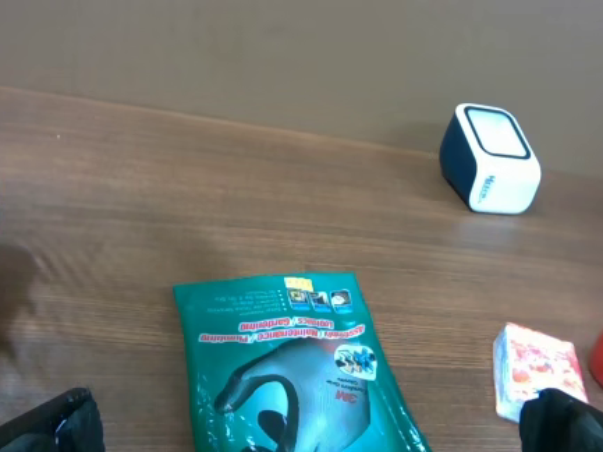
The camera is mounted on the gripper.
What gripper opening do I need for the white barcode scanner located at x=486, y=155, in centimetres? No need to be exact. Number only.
12
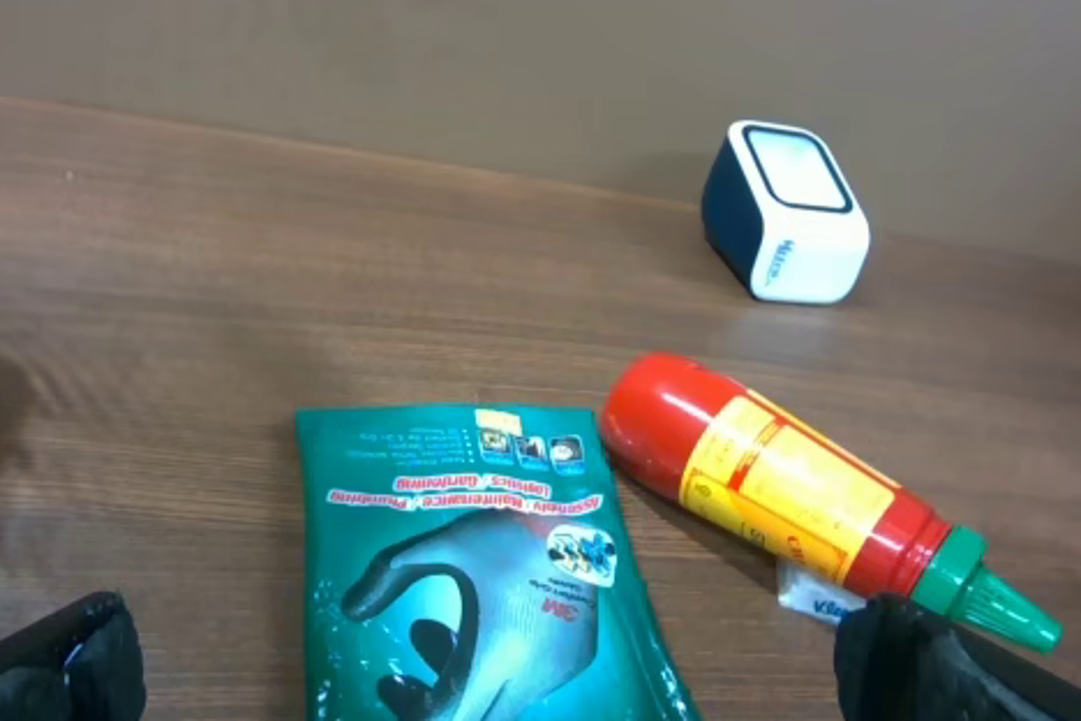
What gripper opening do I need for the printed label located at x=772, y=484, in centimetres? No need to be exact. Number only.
5
